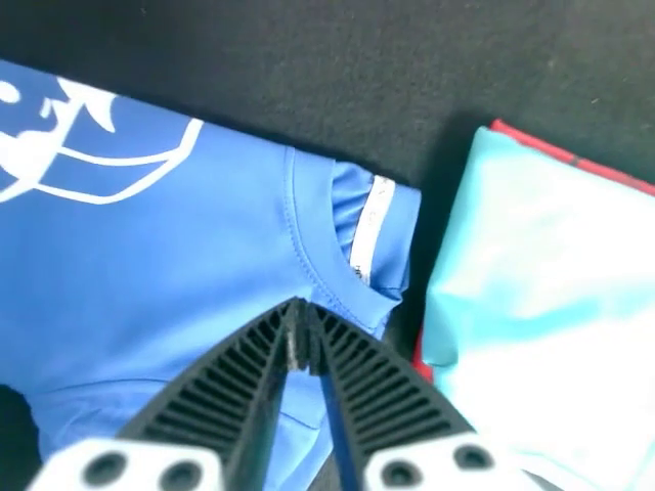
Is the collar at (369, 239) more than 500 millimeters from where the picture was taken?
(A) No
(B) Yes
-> (A) No
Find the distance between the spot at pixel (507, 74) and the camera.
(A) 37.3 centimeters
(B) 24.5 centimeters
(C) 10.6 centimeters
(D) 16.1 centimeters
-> (B) 24.5 centimeters
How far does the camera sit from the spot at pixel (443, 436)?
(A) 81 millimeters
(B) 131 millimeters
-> (A) 81 millimeters
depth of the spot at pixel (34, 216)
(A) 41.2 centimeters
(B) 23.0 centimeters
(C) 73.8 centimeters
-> (B) 23.0 centimeters
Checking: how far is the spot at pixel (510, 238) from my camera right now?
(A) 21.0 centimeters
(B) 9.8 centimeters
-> (A) 21.0 centimeters
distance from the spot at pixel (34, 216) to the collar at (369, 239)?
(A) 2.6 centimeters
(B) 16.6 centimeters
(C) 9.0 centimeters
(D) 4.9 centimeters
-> (B) 16.6 centimeters
